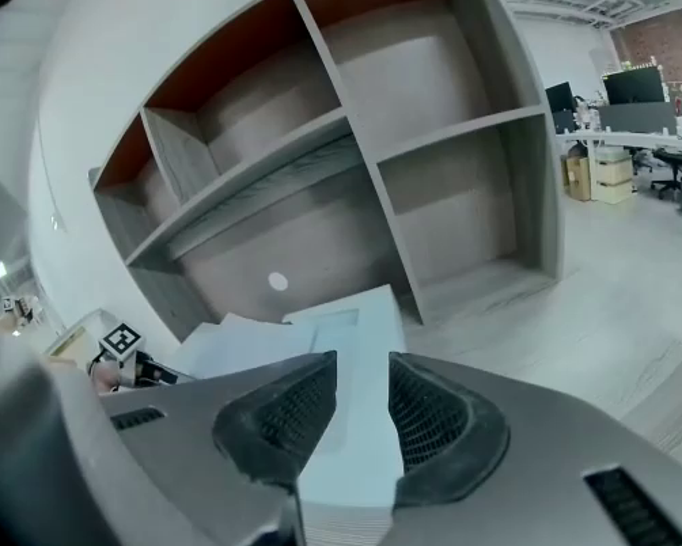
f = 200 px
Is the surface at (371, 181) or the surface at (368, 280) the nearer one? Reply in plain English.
Looks like the surface at (371, 181).

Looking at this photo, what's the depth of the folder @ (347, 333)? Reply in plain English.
Maybe 37.4 cm.

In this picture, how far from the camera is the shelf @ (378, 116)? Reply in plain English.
29.2 cm or so.

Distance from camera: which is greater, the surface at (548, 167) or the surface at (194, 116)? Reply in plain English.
I'd go with the surface at (194, 116).

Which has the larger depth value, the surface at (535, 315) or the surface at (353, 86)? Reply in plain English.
The farther one is the surface at (353, 86).

